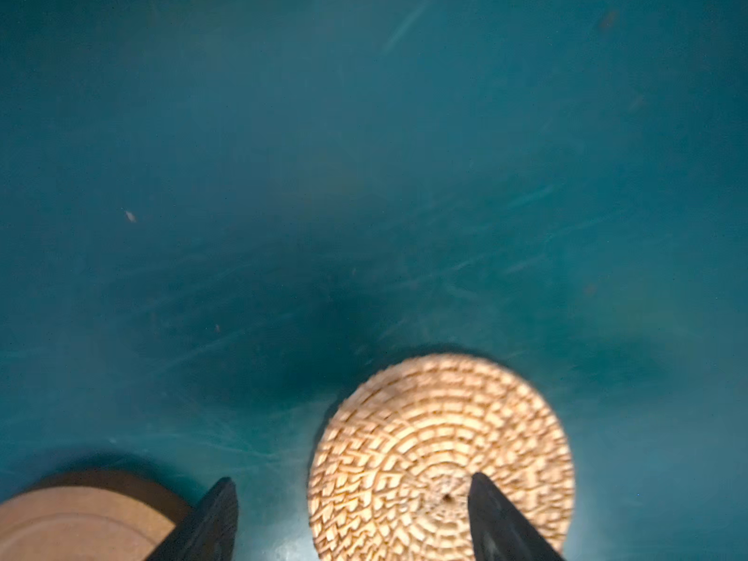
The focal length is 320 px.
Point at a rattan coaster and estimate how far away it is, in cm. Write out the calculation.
Location: (443, 418)
Edges: (314, 457), (570, 457)
Apparent size = 570 - 314 = 256 px
Real size: about 10.1 cm
Depth = focal length * real size / apparent size = 320 * 10.1 / 256 = 12.6 cm
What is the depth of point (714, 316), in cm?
12.5
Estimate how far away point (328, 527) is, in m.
0.12
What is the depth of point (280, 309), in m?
0.12
